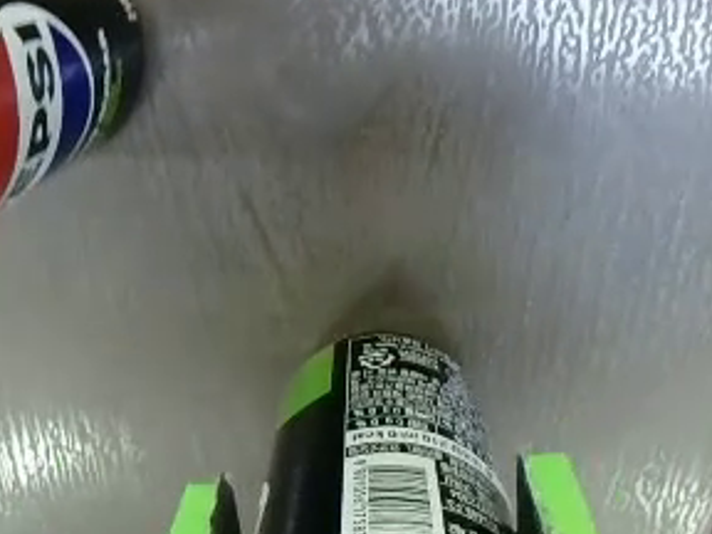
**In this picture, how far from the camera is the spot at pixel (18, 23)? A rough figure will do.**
5 inches

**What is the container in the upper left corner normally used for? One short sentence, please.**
It is normally used to hold a soft drink.

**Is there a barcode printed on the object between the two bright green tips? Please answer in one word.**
Yes

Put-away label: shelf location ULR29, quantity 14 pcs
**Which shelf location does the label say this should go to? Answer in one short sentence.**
The label says it should go to shelf location ULR29.

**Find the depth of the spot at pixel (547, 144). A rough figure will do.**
8 inches

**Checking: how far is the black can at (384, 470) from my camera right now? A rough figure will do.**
6 inches

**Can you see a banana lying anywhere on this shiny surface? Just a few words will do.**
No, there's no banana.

